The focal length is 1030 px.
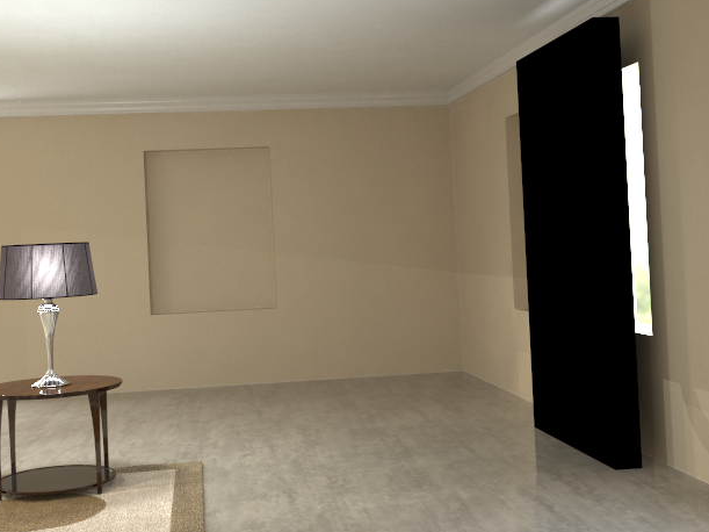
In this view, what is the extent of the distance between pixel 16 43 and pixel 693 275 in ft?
12.8

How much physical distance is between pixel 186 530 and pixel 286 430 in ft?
7.19

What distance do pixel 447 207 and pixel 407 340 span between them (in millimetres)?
1167

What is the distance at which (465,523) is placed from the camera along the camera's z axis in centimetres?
413

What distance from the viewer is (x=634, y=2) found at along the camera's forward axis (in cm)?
504

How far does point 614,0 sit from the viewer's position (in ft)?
16.9

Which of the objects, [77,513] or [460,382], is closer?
[77,513]

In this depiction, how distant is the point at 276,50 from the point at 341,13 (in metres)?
1.06

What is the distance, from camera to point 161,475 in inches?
202

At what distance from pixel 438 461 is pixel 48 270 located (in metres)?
2.15

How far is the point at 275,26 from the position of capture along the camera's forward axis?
5.74 meters

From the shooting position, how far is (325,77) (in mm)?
7634

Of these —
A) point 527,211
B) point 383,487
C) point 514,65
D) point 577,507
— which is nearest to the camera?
point 577,507

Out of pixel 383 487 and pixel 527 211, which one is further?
pixel 527 211

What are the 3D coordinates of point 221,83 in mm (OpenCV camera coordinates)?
(-1006, -1377, 7665)

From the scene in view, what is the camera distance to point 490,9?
561cm

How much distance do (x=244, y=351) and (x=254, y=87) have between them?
2.14 metres

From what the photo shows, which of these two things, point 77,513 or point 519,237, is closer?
point 77,513

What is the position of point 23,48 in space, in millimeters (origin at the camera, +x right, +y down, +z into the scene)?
(-1965, -1292, 5996)

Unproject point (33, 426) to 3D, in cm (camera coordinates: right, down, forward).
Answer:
(-214, 107, 680)

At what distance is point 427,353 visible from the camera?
8659mm

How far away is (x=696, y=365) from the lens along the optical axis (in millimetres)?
4641

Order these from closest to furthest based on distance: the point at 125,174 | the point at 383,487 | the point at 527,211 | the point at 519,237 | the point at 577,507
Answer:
1. the point at 577,507
2. the point at 383,487
3. the point at 527,211
4. the point at 519,237
5. the point at 125,174
